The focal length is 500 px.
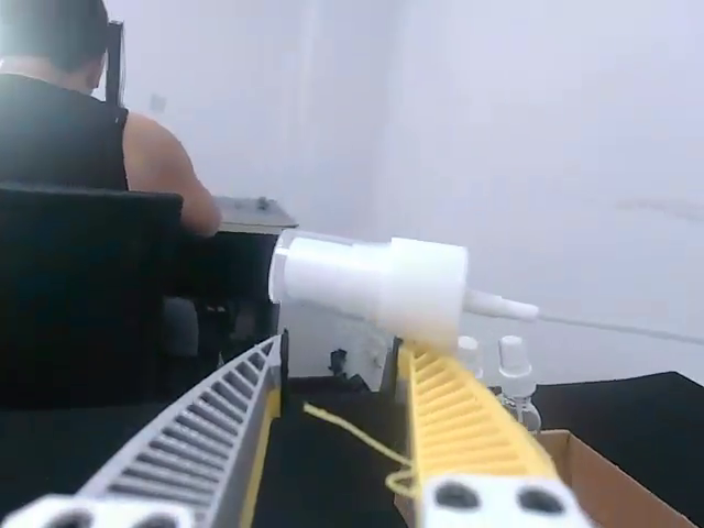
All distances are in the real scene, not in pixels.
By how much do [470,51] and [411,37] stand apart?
33.7 cm

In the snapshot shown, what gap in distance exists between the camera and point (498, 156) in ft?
3.884

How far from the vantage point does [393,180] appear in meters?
1.625

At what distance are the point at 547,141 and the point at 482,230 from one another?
0.848ft

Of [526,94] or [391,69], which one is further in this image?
[391,69]

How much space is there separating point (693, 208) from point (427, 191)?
0.757m

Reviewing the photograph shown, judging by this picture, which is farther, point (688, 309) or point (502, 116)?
point (502, 116)

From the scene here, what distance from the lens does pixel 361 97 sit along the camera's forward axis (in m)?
1.816

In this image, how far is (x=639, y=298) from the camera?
0.841 meters

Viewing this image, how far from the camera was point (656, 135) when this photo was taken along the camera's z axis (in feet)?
2.719

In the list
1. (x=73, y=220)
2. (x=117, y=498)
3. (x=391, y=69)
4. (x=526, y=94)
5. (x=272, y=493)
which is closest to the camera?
(x=117, y=498)

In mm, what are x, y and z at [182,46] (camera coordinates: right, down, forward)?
(-605, -813, 1912)

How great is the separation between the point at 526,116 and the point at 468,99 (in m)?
0.237

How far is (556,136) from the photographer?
102.8 centimetres

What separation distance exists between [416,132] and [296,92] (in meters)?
0.667

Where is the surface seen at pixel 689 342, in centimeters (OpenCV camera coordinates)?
(52.6, 12.4, 75.6)

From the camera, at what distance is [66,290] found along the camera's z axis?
0.683 m

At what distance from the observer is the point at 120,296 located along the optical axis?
71.7 centimetres

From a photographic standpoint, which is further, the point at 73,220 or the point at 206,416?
the point at 73,220

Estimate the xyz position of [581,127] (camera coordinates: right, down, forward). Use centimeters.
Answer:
(46.5, -25.8, 97.2)

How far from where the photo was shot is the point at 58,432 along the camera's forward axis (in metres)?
0.507

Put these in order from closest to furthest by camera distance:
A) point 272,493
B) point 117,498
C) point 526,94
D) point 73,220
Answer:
point 117,498
point 272,493
point 73,220
point 526,94

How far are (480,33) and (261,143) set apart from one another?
100.2 cm
